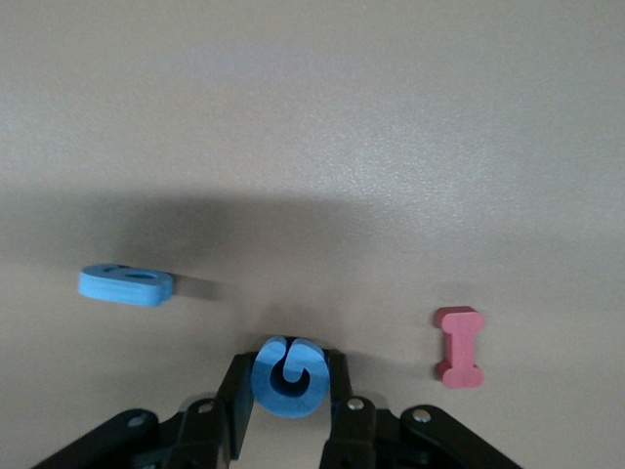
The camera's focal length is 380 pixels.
> Straight-line distance, the spot at (392, 355) to the dark red letter seen at (459, 346)?
A. 10 mm B. 27 mm C. 16 mm D. 46 mm
B. 27 mm
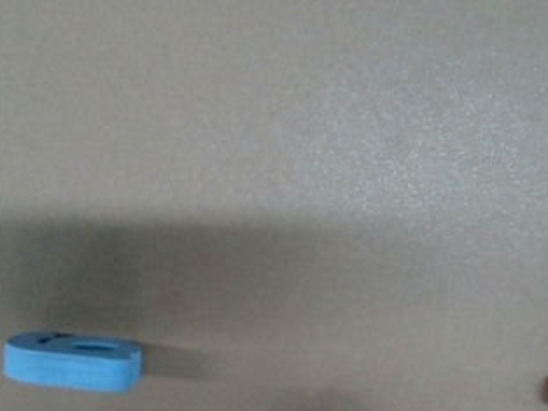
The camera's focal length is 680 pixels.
> Straight-line distance, the spot at (351, 55) to the spot at (277, 98), in millimetres?
22 mm
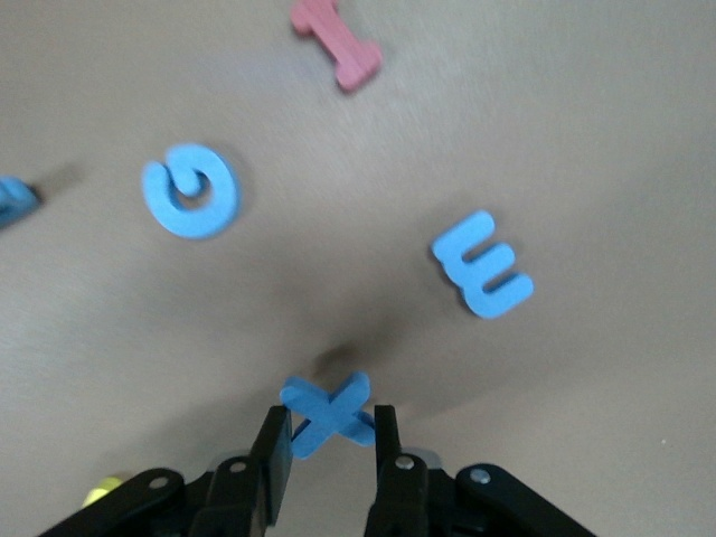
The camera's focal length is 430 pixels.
> Straight-line distance, the spot at (618, 38) to the dark red letter seen at (337, 43)?
A. 38 mm B. 60 mm C. 96 mm
C. 96 mm
